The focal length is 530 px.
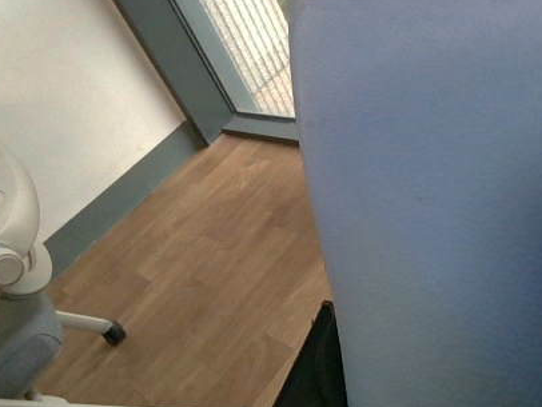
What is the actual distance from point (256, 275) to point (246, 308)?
87mm

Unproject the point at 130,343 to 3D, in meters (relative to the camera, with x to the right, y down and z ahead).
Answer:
(-0.297, 0.297, 1.146)

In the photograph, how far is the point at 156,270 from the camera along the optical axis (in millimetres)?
1308

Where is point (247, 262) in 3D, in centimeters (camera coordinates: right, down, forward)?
(-5.0, 12.9, 117.9)

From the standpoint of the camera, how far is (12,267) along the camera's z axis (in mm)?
582

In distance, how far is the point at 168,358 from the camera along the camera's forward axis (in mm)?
1066

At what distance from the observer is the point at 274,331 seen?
39.29 inches

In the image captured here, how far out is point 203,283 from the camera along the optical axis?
3.897 feet

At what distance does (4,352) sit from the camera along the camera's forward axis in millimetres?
668

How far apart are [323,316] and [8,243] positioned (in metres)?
0.60

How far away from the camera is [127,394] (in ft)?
3.40

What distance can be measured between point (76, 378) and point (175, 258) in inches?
13.45

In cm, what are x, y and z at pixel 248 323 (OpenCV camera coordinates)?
(-4.2, 23.3, 104.0)

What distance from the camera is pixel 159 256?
1.35 metres

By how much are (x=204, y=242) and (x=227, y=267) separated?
5.36 inches

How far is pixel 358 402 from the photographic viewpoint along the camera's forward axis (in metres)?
0.07
